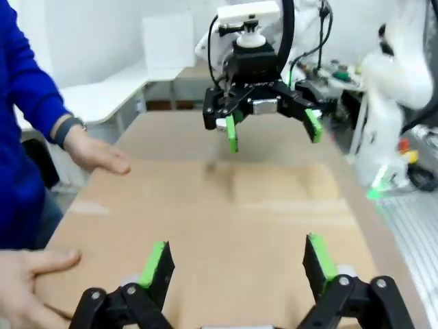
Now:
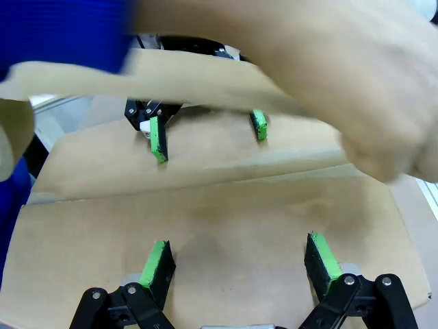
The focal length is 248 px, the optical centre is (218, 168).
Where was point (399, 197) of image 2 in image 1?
[376, 253]
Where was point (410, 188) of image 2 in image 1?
[387, 247]
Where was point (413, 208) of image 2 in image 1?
[387, 262]
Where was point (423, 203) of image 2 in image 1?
[397, 260]
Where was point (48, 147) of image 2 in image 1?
[56, 166]
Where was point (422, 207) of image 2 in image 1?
[395, 262]
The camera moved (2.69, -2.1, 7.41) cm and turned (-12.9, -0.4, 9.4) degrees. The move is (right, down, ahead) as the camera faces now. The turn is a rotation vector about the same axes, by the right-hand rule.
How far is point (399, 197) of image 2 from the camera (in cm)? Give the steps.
Match in image 1: (376, 253)
Lens distortion: too large to triangulate
Estimated depth ~ 27.0 cm
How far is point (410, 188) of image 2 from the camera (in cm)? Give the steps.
Match in image 1: (387, 247)
Lens distortion: too large to triangulate
Estimated depth ~ 27.5 cm
